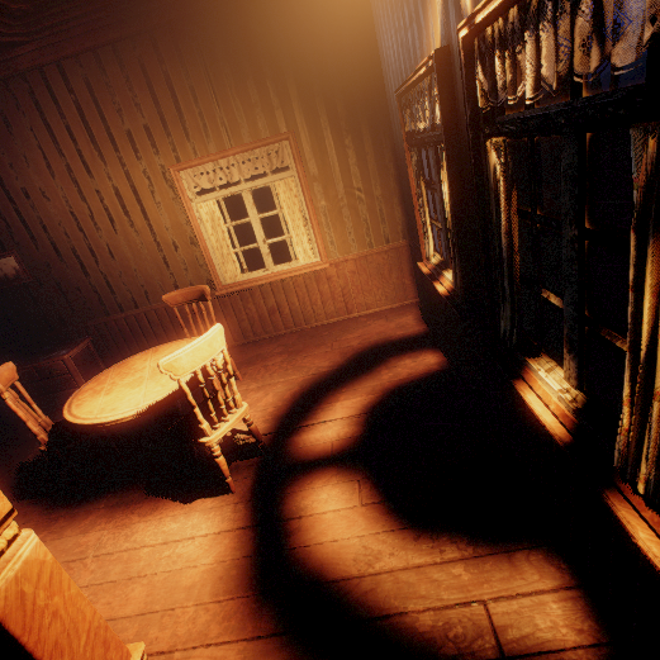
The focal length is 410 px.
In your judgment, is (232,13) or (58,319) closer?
(232,13)

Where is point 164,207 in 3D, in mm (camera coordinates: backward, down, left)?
(-5239, -1554, 2110)

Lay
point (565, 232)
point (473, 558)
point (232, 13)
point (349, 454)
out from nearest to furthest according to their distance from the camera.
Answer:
point (565, 232)
point (473, 558)
point (349, 454)
point (232, 13)

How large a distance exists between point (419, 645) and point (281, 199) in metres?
4.66

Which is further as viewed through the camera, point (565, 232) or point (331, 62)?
point (331, 62)

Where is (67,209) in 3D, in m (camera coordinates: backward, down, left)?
(-5.25, -1.52, 3.34)

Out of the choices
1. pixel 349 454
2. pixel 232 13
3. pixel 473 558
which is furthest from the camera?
pixel 232 13

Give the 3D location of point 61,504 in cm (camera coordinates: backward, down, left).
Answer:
(-350, 154, 235)

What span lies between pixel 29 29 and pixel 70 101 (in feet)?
2.28

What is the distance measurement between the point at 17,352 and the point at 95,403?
3842mm

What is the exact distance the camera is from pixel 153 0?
436 centimetres

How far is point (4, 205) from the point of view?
17.2ft

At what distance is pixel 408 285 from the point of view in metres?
5.59

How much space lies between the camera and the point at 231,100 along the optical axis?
4785 mm

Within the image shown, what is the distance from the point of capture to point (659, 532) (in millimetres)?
1168

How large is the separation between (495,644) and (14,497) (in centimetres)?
427

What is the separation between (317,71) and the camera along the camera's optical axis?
15.3 ft

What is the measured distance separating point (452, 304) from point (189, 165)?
3674 mm

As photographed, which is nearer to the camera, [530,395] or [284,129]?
[530,395]

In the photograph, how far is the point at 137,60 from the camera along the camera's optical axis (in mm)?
4637

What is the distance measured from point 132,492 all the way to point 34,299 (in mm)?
3817

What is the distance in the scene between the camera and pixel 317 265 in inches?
214

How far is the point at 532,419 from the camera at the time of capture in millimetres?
2169
